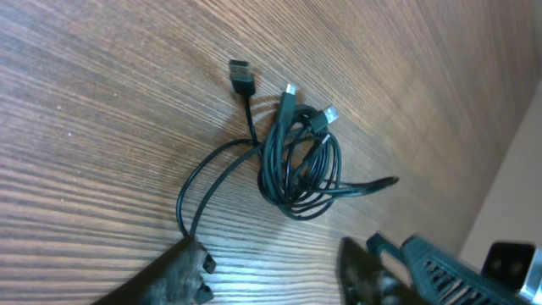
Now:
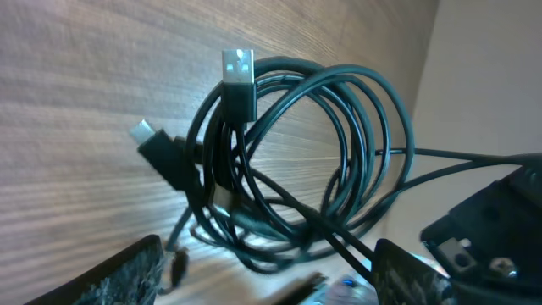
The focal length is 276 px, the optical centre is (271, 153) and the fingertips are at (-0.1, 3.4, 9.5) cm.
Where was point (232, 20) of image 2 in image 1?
[344, 101]
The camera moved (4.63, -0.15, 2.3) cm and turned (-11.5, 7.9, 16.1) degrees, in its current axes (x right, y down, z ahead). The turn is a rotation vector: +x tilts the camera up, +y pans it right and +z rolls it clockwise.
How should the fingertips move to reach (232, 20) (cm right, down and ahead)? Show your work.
Same point in image 1: (344, 101)
Lens distortion: small
Without the rotation = (344, 101) rotated by (11.5, -7.9, -16.1) degrees = (282, 29)
Shift in x = 282 - 232 = 50 px
Pixels from centre = 282 - 271 = 11 px
Depth = (focal length * move right - pixels from centre * move ahead) / shift = (276 * 4.63 - 11 * 2.3) / 50 = (1277.88 - 25.3) / 50 = 1252.58 / 50 = 25.1 cm
Right of the camera = (x - centre x) * depth / focal length = (232 - 271) * 25.1 / 276 = -3.5 cm
Down from the camera = (y - centre y) * depth / focal length = (20 - 153) * 25.1 / 276 = -12.1 cm
Offset = (right, down, depth) - fingertips = (-3.5, -12.1, 25.1) - (-0.1, 3.4, 9.5) = (-3.4, -15.5, 15.6) cm
Would the fingertips close on that exact spot? no
